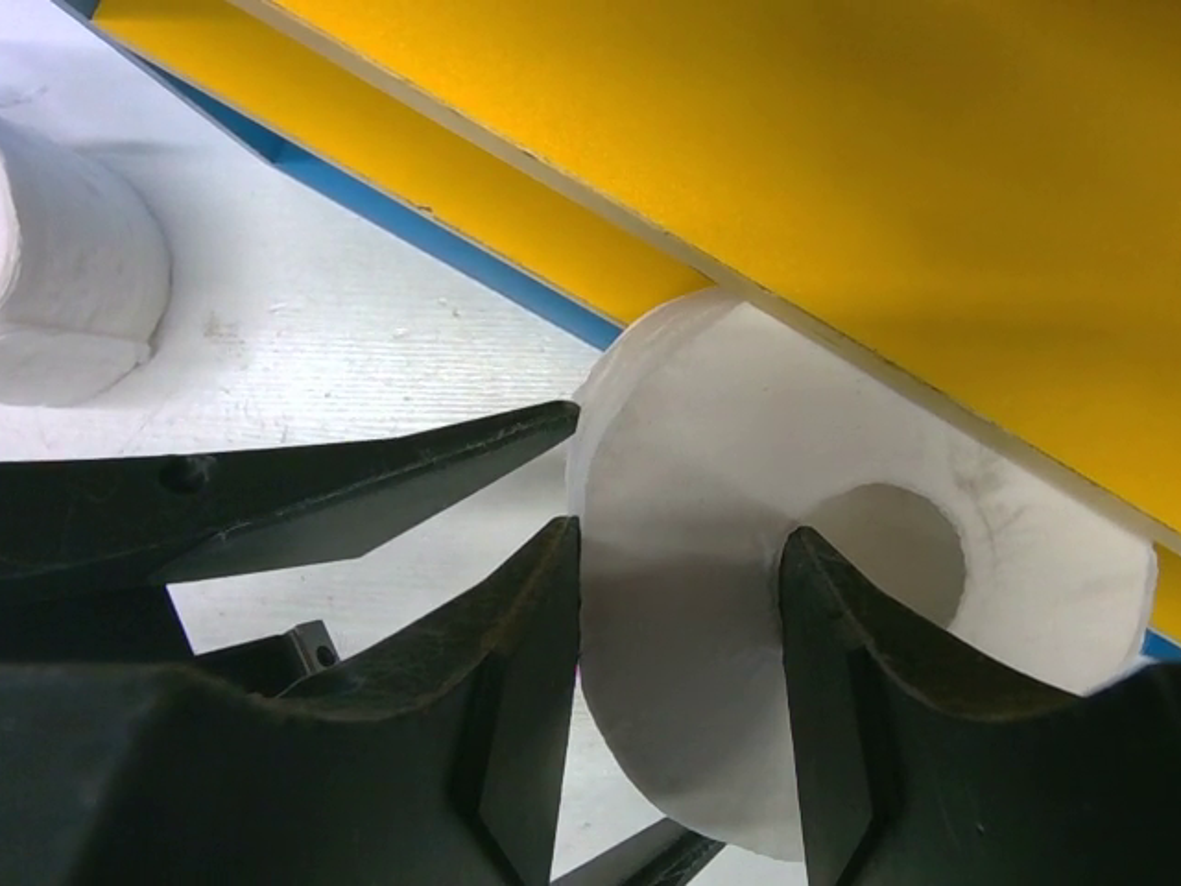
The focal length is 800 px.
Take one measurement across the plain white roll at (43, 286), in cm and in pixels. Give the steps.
Actual size: about 10.6 cm
Opposite edges: (43, 139), (43, 403)
Size in the image = 403 - 139 = 264 px
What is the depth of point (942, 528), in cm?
14.3
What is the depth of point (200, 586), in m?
0.371
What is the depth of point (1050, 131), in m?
0.124
